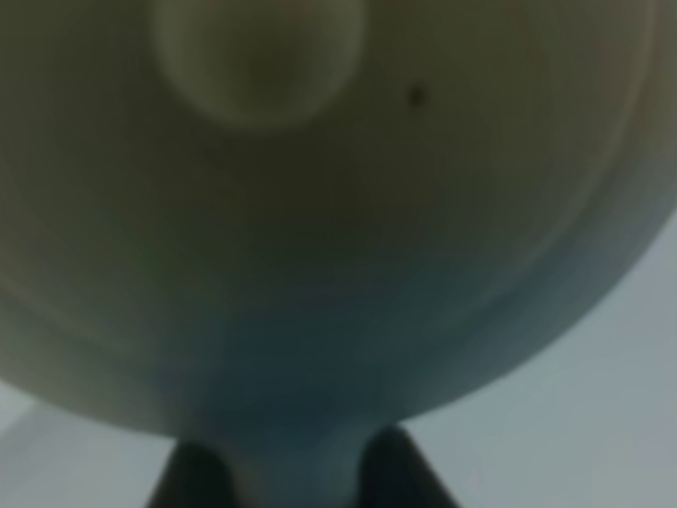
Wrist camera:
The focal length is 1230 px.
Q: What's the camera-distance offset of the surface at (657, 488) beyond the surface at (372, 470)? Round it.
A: Close to 40 cm.
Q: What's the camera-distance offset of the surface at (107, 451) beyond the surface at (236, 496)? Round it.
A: Close to 54 cm.
